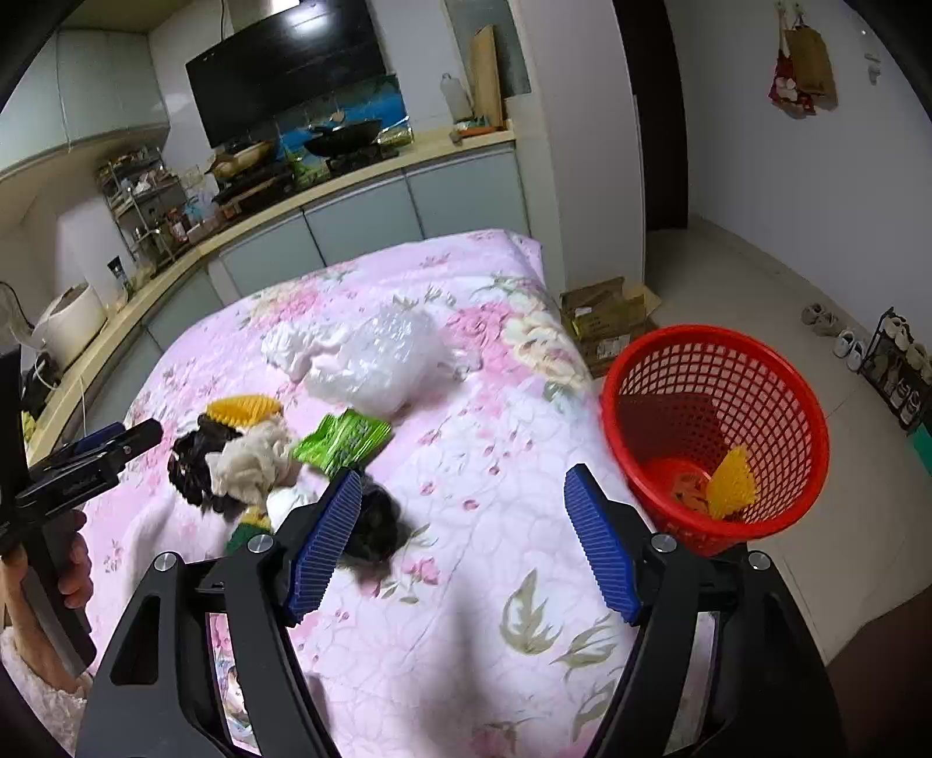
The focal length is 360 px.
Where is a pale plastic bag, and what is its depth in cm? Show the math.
Position in the image: (396, 351)
Edges: (327, 401), (437, 330)
Apparent span = sqrt((437 - 327)**2 + (401 - 330)**2) = 131 px
Real span ~ 9.0 cm
Depth = focal length * real span / apparent span = 360 * 9.0 / 131 = 24.7 cm
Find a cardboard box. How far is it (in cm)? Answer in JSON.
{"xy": [606, 314], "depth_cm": 101.0}
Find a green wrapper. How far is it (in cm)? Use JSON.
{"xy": [344, 441], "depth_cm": 23.3}
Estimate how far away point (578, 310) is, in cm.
112.1
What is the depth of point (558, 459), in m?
0.202
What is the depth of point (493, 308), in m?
0.341
